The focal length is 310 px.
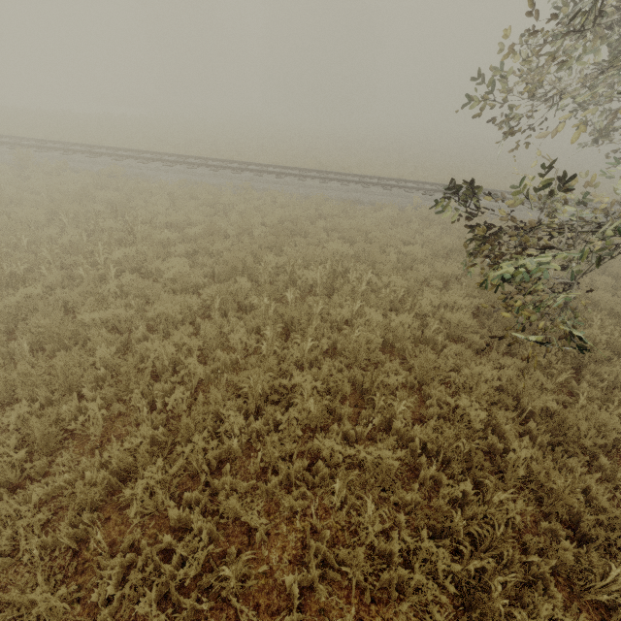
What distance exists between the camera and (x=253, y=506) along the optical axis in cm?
391

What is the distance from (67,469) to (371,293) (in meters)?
6.61

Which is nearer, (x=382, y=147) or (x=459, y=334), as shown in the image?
(x=459, y=334)

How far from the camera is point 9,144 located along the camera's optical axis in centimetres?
1512

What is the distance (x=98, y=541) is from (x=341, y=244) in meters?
9.17

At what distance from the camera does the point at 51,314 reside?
6020 mm

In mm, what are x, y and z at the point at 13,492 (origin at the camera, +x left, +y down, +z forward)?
(3625, 2218, 3785)

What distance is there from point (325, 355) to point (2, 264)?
23.5ft

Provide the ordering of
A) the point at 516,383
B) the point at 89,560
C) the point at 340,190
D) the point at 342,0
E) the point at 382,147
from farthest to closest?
the point at 342,0 > the point at 382,147 > the point at 340,190 > the point at 516,383 > the point at 89,560

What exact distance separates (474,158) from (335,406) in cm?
3381

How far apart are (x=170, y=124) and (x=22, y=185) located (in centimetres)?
2254

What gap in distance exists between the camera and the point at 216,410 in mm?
4680

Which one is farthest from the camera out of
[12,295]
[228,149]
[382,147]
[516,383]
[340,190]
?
[382,147]

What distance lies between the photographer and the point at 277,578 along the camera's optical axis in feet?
11.0

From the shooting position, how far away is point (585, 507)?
4102 millimetres

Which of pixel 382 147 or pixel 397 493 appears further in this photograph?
pixel 382 147

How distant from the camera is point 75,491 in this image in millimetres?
3578

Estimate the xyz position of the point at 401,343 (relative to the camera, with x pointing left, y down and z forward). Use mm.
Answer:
(-1892, 678, 6477)

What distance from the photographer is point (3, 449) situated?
3.71 m

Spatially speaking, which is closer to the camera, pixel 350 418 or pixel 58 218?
pixel 350 418

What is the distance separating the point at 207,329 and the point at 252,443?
2286mm
